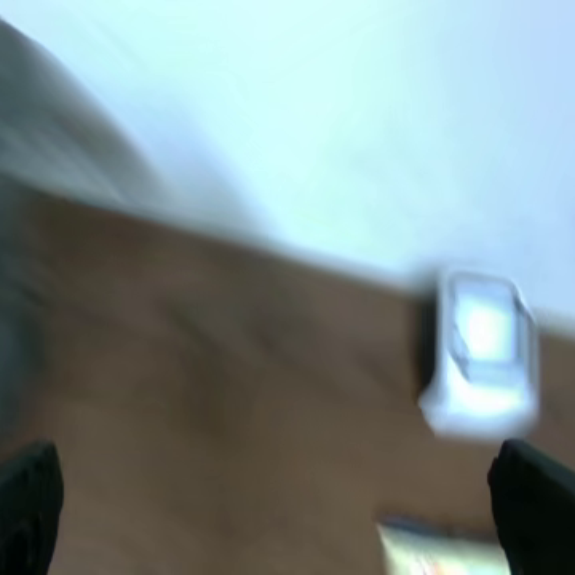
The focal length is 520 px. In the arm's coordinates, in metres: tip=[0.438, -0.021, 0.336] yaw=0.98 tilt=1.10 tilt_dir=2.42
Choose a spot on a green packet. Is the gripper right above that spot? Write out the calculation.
Green packet: pixel (440, 548)
Where the gripper would land: below the image
Gap right in the image ≈ 0.230 m
Gap up in the image ≈ 0.048 m
Image right, in the arm's axes = (cos(yaw), sin(yaw)) = (cos(0.98), sin(0.98)) = (0.557, 0.830)
Image up, in the arm's axes = (-sin(yaw), cos(yaw)) = (-0.830, 0.557)
Move = gap right × image right + gap up × image up = 0.230 × (0.557, 0.830) + 0.048 × (-0.830, 0.557) = (0.088, 0.218) m
Target = tip + move = (0.438, -0.021) + (0.088, 0.218) = (0.526, 0.197) m
Length of the move = √(0.088² + 0.218²) = 0.235 m
Lined up (within 0.02 m)? 0.235 ≥ 0.02, so no
